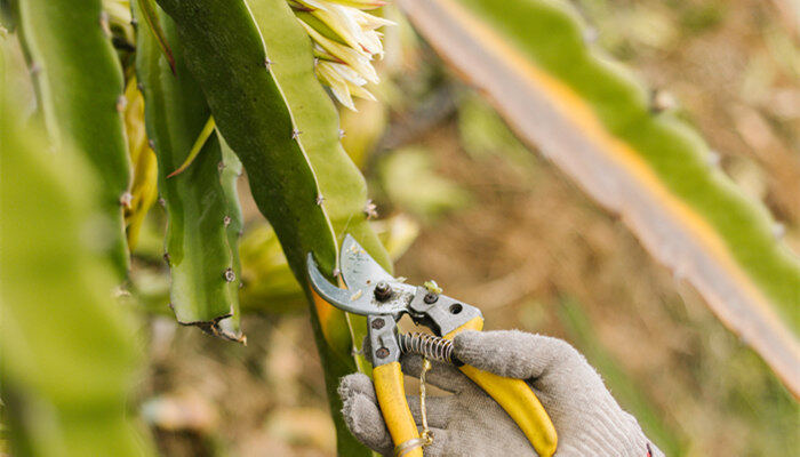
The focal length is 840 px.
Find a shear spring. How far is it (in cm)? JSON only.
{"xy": [426, 346], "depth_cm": 41.6}
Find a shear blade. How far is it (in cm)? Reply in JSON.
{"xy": [360, 283], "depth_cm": 44.7}
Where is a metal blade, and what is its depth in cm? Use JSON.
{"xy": [359, 295], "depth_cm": 44.2}
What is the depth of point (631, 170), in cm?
59.8
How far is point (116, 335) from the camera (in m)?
0.255
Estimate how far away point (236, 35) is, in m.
0.426
